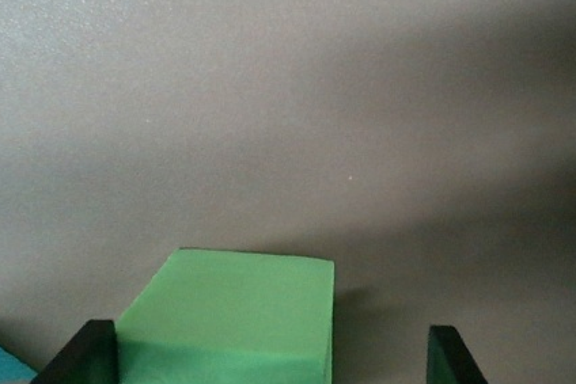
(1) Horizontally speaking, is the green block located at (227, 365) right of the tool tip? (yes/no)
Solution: No.
